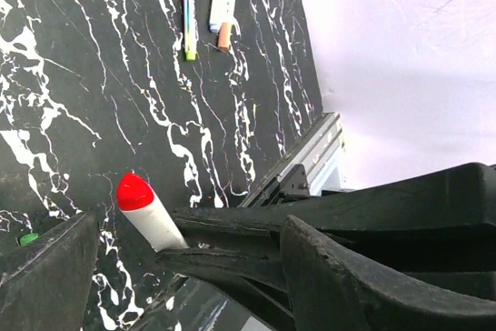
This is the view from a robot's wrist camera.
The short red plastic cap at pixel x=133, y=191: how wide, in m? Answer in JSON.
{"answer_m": 0.012}
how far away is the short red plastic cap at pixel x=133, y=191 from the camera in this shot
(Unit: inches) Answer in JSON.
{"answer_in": 5.2}
